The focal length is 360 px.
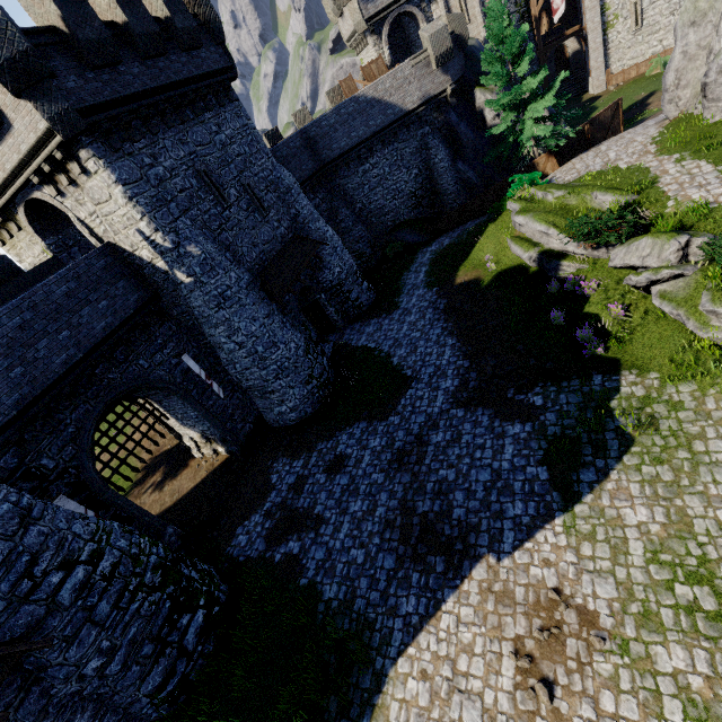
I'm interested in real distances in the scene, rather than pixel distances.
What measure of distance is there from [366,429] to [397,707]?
9.07m

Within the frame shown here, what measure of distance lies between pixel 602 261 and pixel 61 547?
20.7 meters

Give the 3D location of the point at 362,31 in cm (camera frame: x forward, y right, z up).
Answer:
(2586, 12, 2364)

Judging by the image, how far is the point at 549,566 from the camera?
8773mm

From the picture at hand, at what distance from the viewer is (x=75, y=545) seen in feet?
32.4

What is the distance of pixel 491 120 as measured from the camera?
84.6 feet

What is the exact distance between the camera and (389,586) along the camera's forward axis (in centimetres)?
1045

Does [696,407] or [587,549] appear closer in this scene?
[587,549]

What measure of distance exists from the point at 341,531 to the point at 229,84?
21.1 m

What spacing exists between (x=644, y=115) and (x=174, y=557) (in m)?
39.2

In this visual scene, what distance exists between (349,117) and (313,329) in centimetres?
1470

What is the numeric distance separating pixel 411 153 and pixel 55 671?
3152 cm

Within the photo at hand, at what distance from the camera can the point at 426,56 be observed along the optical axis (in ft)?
77.6

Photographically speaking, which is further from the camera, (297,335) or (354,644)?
(297,335)

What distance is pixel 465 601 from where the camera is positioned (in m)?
9.11

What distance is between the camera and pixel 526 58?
66.2 feet

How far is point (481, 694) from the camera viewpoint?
773cm

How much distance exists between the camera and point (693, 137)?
15.8 metres

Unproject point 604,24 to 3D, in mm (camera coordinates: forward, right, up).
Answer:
(31891, 21476, 29748)

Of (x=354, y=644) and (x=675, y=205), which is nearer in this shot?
(x=354, y=644)

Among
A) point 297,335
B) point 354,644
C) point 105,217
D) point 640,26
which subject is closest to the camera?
point 354,644

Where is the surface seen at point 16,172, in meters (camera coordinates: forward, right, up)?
(13.10, -12.51, 6.86)

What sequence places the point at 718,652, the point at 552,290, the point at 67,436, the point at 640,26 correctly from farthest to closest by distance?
the point at 640,26, the point at 552,290, the point at 67,436, the point at 718,652
